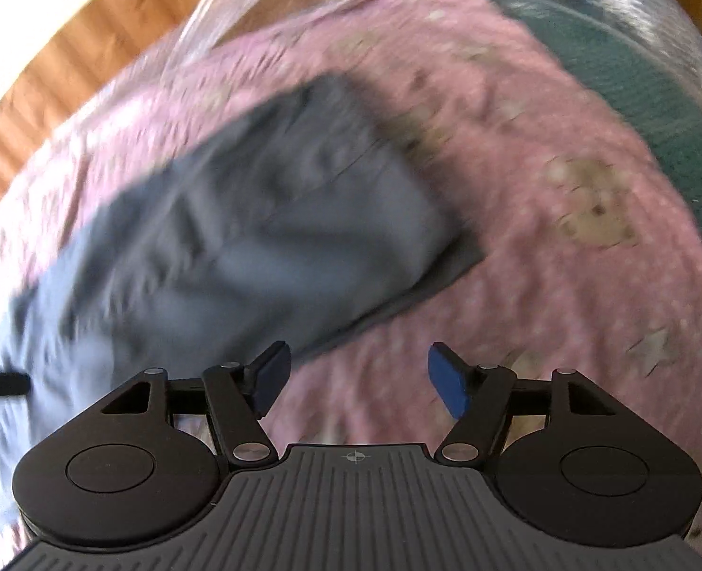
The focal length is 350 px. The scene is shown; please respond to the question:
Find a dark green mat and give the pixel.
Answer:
(636,80)

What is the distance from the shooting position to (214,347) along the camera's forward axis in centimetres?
18.3

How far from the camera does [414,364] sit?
0.161 m

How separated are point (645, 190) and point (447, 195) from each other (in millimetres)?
135

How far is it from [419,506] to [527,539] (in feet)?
0.061

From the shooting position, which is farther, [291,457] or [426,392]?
[426,392]

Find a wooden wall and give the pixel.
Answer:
[83,51]

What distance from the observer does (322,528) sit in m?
0.044

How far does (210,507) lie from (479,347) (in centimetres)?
13.8

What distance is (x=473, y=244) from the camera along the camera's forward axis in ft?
0.585

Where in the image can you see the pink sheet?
(565, 255)

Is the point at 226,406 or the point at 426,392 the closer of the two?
the point at 226,406

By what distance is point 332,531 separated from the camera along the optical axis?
0.142 ft

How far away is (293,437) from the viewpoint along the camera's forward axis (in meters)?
0.159

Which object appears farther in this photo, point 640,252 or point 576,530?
point 640,252

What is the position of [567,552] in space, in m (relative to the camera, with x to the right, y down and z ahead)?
(0.032, 0.039, 0.033)

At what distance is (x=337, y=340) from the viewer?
0.573ft

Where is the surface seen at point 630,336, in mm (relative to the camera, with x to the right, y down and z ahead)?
(136, 24, 130)

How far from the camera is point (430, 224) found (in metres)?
0.185

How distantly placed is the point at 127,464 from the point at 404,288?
145mm
